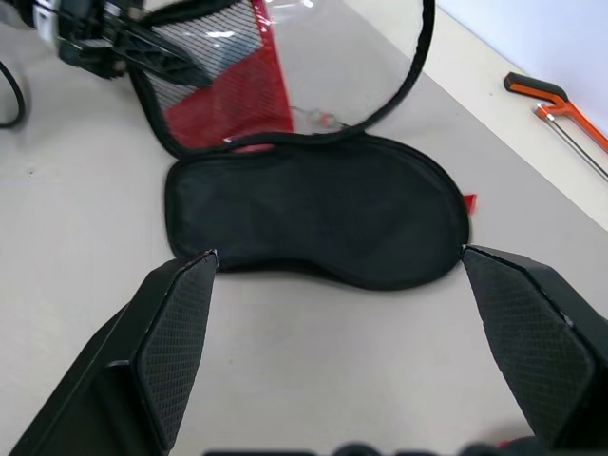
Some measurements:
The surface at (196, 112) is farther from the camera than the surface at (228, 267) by 5 centimetres.
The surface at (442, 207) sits 35 centimetres from the camera.
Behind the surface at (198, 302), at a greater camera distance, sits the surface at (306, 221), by 22 centimetres.
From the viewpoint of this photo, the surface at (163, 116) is 32 centimetres away.
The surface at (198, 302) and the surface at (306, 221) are 22 centimetres apart.
